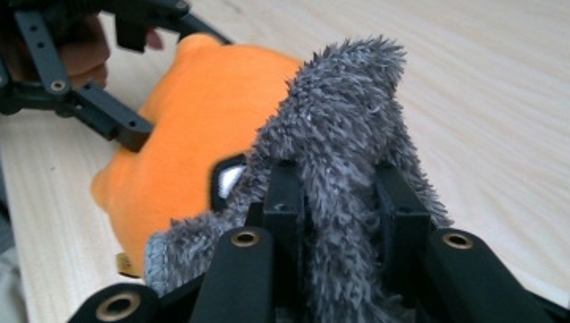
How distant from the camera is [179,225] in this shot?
0.096 meters

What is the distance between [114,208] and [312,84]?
4.68 inches

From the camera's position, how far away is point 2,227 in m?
1.095

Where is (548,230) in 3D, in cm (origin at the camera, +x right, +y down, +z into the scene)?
(15.2, 4.0, 19.1)

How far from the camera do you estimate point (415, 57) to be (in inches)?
12.26

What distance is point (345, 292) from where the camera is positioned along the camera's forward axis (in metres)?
0.073

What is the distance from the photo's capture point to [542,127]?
242 millimetres

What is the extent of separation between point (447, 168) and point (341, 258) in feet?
0.594

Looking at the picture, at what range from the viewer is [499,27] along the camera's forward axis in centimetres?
33.2

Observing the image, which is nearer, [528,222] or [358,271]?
[358,271]

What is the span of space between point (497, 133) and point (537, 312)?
23.1 centimetres

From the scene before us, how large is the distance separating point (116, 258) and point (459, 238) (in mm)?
195

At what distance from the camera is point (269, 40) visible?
1.160 ft

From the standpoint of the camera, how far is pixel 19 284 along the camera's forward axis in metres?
0.298

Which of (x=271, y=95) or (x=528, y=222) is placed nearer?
(x=271, y=95)

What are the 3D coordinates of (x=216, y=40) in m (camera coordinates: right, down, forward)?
(-0.039, -0.069, 0.195)

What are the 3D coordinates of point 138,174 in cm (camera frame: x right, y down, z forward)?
(-6.4, 0.6, 15.2)

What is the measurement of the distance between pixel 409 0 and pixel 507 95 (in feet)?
0.587

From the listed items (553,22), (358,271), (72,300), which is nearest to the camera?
(358,271)

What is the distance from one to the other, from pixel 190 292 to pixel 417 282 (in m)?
0.046

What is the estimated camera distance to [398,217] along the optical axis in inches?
2.71

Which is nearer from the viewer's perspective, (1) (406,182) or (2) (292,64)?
(1) (406,182)

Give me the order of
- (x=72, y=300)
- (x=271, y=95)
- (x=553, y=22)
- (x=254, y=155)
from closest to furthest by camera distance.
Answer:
1. (x=254, y=155)
2. (x=271, y=95)
3. (x=72, y=300)
4. (x=553, y=22)
